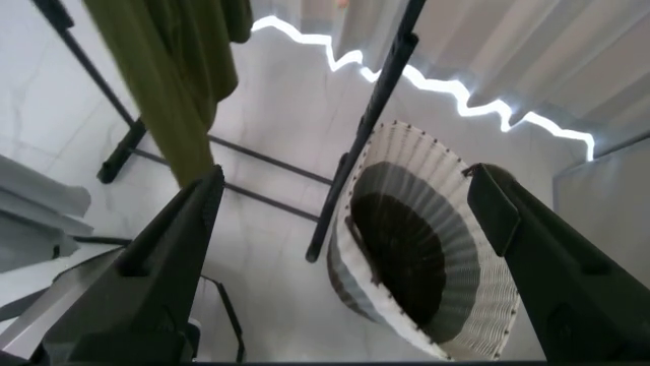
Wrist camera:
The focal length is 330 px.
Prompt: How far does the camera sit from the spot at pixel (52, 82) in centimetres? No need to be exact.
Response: Estimated at 118 centimeters.

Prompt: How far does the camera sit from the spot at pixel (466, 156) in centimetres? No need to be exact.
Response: Estimated at 130 centimeters.

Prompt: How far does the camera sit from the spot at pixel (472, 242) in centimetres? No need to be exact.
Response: Estimated at 81 centimeters.

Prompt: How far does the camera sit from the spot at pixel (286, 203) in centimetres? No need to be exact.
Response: Estimated at 113 centimeters.

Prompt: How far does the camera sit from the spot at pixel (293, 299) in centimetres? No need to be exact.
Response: Estimated at 101 centimeters.

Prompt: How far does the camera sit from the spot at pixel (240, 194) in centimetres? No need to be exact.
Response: Estimated at 112 centimeters.

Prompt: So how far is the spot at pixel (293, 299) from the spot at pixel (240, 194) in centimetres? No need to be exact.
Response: It comes to 38 centimeters.

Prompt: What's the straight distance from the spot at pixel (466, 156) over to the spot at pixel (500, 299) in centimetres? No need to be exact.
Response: The distance is about 74 centimeters.

